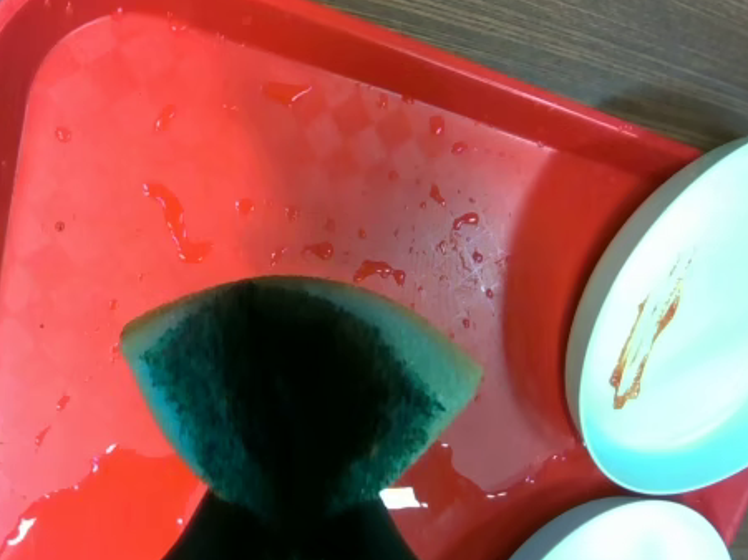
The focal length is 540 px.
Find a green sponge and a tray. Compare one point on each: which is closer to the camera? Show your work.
Green sponge: pixel (307, 385), depth: about 6.2 cm
Tray: pixel (216, 138), depth: about 17.4 cm
Comparison: 6.2 < 17.4
Answer: green sponge
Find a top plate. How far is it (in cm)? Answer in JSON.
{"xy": [695, 345], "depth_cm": 26.2}
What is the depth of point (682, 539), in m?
0.295
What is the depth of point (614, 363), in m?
0.248
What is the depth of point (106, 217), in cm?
17.0
